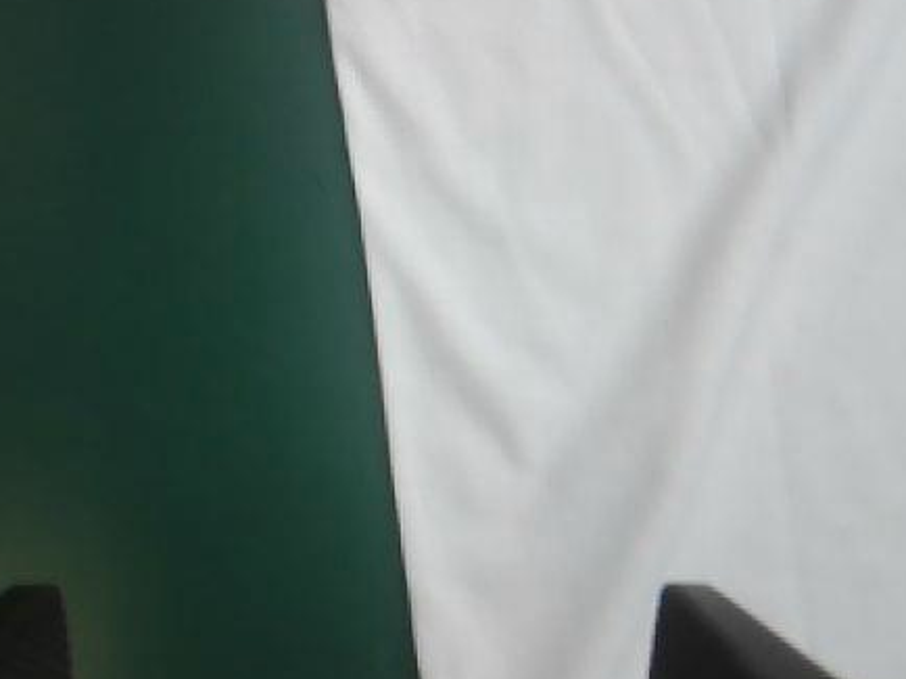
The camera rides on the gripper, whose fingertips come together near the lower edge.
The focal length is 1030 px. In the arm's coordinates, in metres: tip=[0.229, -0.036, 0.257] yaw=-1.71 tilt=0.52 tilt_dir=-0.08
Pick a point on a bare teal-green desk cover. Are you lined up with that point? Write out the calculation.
Bare teal-green desk cover: at (15, 249)
Where the gripper would land: (390, 593)
Gap right in the image ~ -0.111 m
Gap up in the image ~ 0.107 m
Image right, in the arm's axes = (cos(yaw), sin(yaw)) = (cos(-1.71), sin(-1.71)) = (-0.139, -0.990)
Image up, in the arm's axes = (-sin(yaw), cos(yaw)) = (0.990, -0.139)
Move = gap right * image right + gap up * image up = -0.111 * (-0.139, -0.990) + 0.107 * (0.990, -0.139) = (0.121, 0.095) m
New position = tip + move = (0.229, -0.036) + (0.121, 0.095) = (0.350, 0.059) m
Distance to move = sqrt(0.121**2 + 0.095**2) = 0.154 m
Lined up (within 0.02 m)? 0.154 >= 0.02, so no
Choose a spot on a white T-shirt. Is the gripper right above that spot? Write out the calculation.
White T-shirt: at (681, 249)
Where the gripper would land: (390, 593)
Gap right in the image ~ 0.090 m
Gap up in the image ~ 0.097 m
Image right, in the arm's axes = (cos(yaw), sin(yaw)) = (cos(-1.71), sin(-1.71)) = (-0.139, -0.990)
Image up, in the arm's axes = (-sin(yaw), cos(yaw)) = (0.990, -0.139)
Move = gap right * image right + gap up * image up = 0.090 * (-0.139, -0.990) + 0.097 * (0.990, -0.139) = (0.084, -0.103) m
New position = tip + move = (0.229, -0.036) + (0.084, -0.103) = (0.313, -0.139) m
Distance to move = sqrt(0.084**2 + (-0.103)**2) = 0.133 m
Lined up (within 0.02 m)? 0.133 >= 0.02, so no
